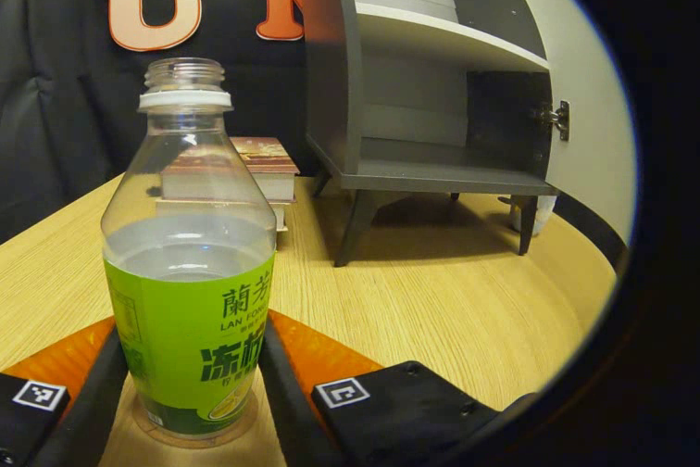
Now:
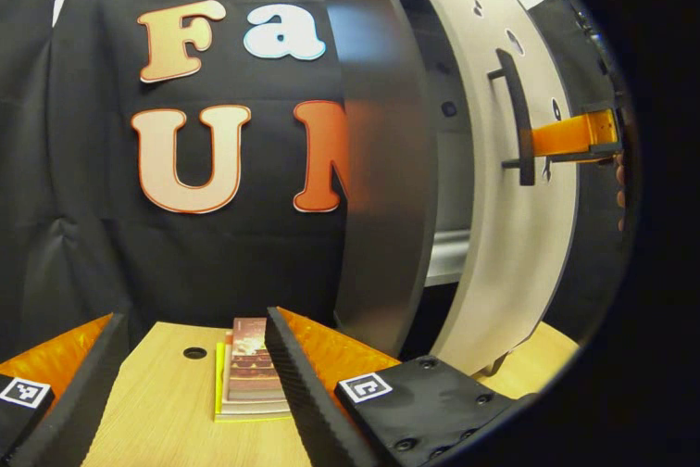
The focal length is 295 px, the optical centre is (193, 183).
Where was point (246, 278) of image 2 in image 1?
hidden
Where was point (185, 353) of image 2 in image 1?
[148, 192]
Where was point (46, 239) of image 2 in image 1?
[21, 94]
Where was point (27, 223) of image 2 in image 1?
[4, 80]
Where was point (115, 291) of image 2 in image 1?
[88, 144]
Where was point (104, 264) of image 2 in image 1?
[78, 119]
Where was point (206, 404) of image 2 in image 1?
hidden
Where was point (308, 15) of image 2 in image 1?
out of view
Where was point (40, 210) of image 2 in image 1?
[17, 70]
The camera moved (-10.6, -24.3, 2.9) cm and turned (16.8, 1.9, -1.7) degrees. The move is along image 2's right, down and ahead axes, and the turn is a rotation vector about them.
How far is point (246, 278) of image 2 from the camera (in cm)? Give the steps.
Match in image 1: hidden, so can't triangulate
Estimated depth ≈ 73.0 cm
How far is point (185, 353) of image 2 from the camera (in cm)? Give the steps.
Match in image 1: (148, 192)
Lens distortion: too large to triangulate
Estimated depth ≈ 59.9 cm
